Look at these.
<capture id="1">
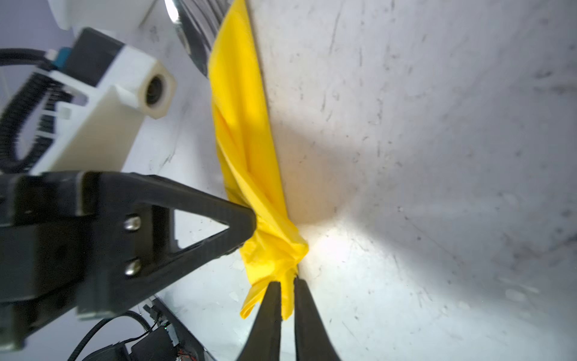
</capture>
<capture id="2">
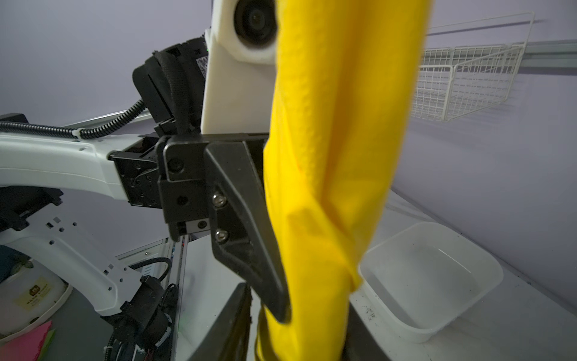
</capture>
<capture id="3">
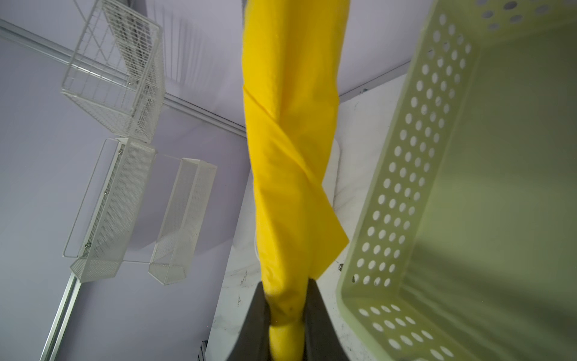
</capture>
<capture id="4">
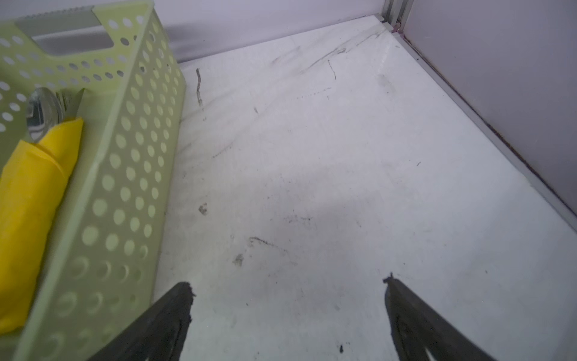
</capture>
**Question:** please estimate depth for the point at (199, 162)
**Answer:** 20.7 centimeters

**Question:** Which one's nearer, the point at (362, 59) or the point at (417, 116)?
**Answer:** The point at (417, 116)

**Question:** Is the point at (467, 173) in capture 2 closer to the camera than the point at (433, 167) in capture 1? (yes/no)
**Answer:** No

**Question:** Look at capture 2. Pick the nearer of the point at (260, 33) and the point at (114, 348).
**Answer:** The point at (260, 33)

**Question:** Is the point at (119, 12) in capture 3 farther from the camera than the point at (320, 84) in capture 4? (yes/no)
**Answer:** Yes

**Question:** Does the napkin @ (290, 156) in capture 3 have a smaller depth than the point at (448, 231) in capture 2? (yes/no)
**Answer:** Yes

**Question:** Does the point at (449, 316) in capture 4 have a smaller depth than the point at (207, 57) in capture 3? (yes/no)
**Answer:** Yes

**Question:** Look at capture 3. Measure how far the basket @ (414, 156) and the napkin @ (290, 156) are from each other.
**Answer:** 17.8 centimeters

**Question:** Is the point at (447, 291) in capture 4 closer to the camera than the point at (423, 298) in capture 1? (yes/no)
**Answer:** No

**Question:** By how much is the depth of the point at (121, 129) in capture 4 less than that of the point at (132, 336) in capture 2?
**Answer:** 24.6 centimeters

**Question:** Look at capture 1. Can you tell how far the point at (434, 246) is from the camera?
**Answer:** 9.1 centimeters

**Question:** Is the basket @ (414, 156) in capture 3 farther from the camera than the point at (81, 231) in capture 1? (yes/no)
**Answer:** Yes

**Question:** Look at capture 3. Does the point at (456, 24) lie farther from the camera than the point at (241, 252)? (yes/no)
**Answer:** No

